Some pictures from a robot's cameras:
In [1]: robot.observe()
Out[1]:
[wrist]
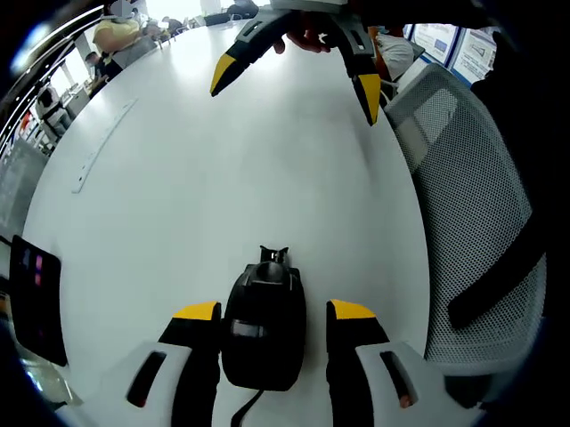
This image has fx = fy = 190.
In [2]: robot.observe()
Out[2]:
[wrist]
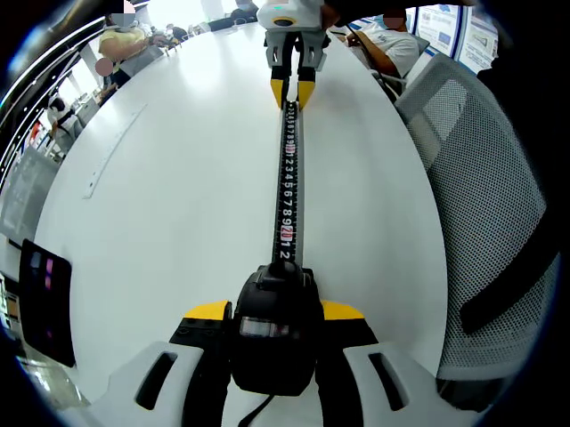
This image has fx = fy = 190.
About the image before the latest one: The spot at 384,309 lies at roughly 16 cm from the camera.
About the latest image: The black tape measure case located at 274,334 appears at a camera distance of 7 cm.
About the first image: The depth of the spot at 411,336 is 15 cm.
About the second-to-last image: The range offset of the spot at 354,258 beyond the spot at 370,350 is 13 cm.
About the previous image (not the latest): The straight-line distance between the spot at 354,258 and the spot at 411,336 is 13 cm.
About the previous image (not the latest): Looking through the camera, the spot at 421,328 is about 15 cm away.
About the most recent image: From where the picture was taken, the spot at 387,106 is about 26 cm away.
